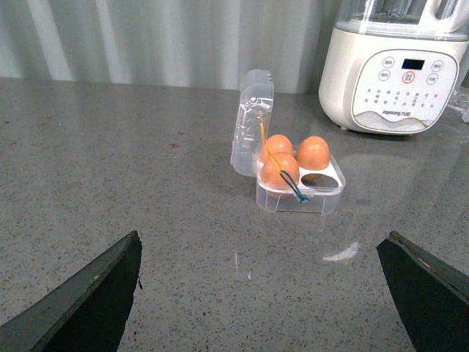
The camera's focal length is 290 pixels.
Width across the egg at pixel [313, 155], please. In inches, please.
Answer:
approximately 1.5 in
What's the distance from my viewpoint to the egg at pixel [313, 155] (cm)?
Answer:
approximately 34.8 cm
